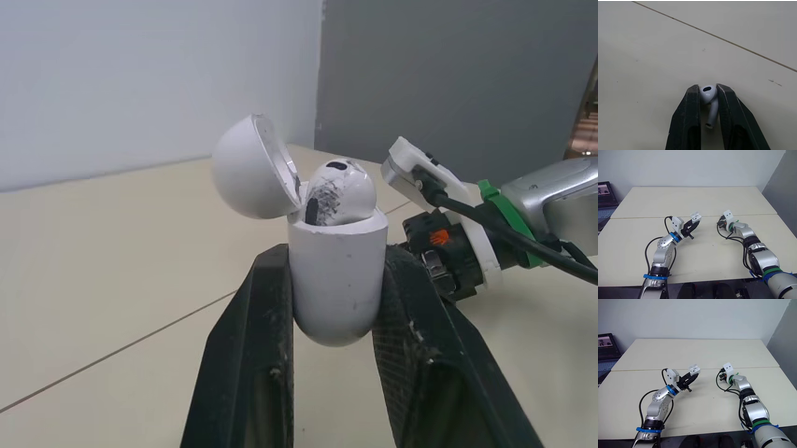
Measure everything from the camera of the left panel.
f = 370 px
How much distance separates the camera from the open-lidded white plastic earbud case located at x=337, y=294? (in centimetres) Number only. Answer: 7
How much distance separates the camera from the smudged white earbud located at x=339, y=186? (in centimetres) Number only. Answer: 7
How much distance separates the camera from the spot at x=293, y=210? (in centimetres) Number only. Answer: 7
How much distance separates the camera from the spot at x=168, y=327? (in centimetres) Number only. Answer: 25
